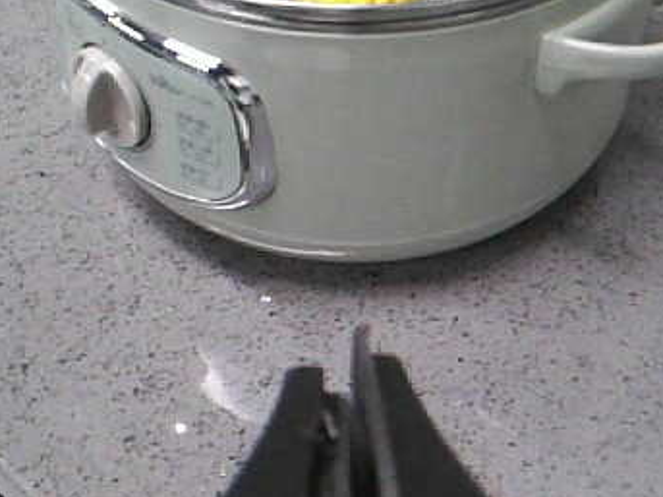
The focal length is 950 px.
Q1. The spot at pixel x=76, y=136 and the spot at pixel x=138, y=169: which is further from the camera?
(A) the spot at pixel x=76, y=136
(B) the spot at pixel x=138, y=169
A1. (A)

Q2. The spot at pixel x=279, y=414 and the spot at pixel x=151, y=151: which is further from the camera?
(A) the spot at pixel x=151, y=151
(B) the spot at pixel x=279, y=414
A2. (A)

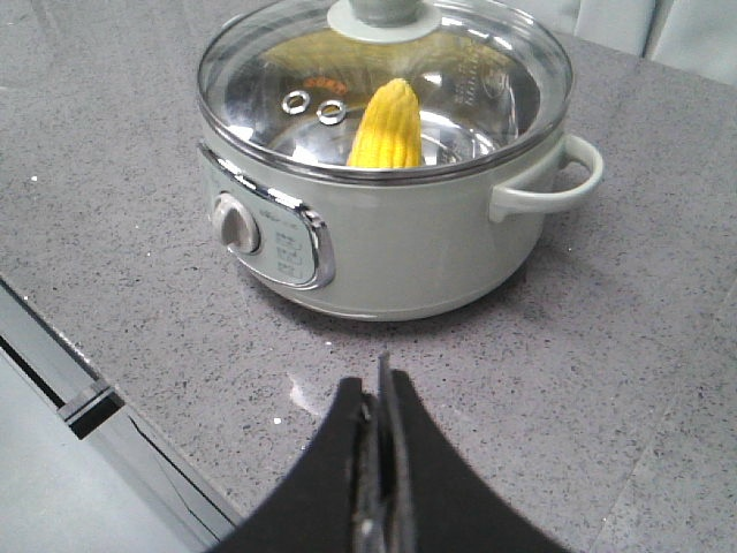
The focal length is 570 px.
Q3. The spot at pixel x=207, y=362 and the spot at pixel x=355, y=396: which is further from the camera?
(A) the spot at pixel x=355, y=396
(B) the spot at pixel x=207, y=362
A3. (B)

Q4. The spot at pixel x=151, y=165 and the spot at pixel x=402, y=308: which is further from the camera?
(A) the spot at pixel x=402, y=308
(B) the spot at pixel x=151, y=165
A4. (B)

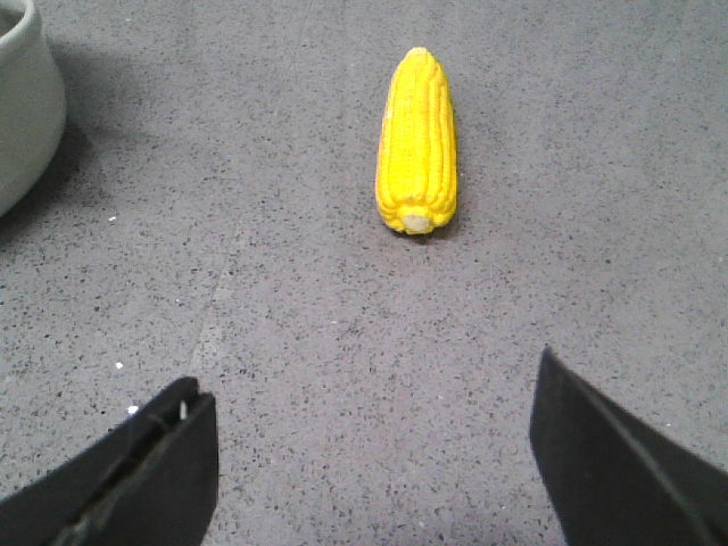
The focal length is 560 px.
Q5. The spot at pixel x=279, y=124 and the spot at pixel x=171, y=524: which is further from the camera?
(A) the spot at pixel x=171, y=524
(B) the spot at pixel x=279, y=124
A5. (B)

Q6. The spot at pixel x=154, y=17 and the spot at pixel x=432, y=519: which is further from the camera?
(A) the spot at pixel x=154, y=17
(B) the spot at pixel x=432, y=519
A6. (A)

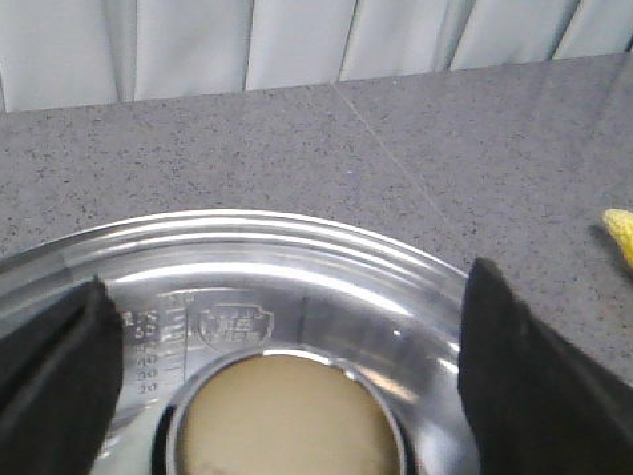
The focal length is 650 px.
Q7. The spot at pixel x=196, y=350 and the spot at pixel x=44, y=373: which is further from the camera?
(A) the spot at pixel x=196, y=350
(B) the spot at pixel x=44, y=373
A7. (A)

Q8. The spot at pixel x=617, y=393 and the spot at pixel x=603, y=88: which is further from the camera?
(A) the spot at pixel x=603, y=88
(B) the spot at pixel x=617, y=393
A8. (A)

